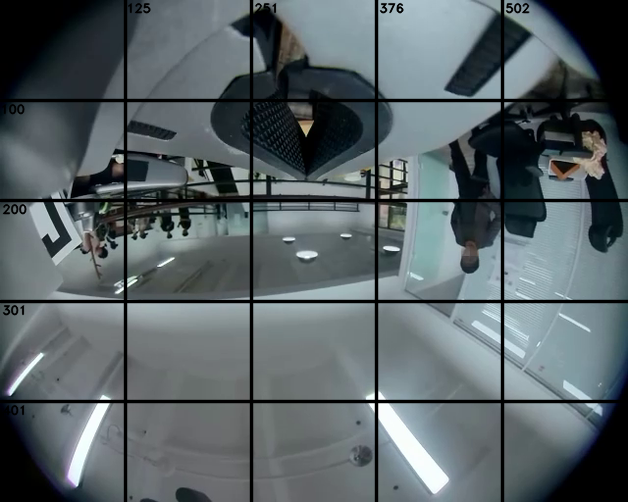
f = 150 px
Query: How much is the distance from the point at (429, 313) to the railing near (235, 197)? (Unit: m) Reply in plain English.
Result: The point at (429, 313) and the railing near (235, 197) are 2.89 m apart.
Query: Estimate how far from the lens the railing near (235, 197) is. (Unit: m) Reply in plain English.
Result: The distance from the camera to the railing near (235, 197) comes out to 1.48 m.
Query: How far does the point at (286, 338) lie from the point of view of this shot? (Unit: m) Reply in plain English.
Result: In camera coordinates, the point at (286, 338) has a depth of 2.03 m.
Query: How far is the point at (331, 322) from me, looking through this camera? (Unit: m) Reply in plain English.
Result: The camera sees the point at (331, 322) at a depth of 2.19 m.
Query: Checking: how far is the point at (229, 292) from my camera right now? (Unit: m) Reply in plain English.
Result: From the look of it, the point at (229, 292) is 1.76 m from the camera.
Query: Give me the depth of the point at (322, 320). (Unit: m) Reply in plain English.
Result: The z-distance from the camera to the point at (322, 320) is 2.12 m.
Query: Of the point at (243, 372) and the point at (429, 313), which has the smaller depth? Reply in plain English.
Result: Between the point at (243, 372) and the point at (429, 313), the one more in the foreground is the point at (429, 313).
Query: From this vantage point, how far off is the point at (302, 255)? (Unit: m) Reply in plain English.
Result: Seen from the camera, the point at (302, 255) lies at a depth of 3.50 m.
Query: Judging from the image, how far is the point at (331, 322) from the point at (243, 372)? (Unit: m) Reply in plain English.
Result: The distance from the point at (331, 322) to the point at (243, 372) is 1.71 m.
